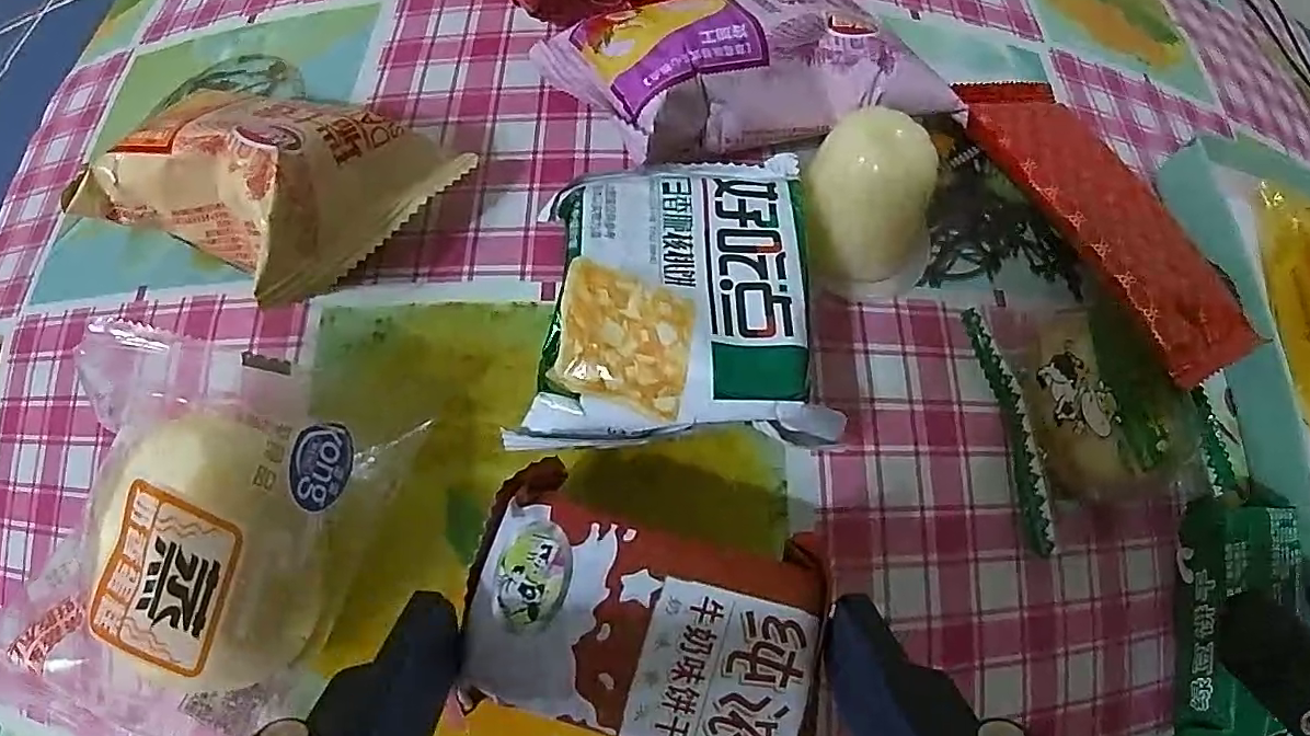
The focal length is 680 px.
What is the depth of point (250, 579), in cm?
10.1
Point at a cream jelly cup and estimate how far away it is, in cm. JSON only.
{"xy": [869, 194], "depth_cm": 14.0}
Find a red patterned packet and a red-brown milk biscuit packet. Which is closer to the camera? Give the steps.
Red patterned packet: pixel (1110, 227), depth ≈ 14.8 cm
Red-brown milk biscuit packet: pixel (639, 643), depth ≈ 11.0 cm
Compare the depths: 11.0 < 14.8
Closer: red-brown milk biscuit packet
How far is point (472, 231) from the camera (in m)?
0.164
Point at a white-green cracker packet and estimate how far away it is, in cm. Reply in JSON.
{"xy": [682, 303], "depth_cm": 13.1}
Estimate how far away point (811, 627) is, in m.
0.109
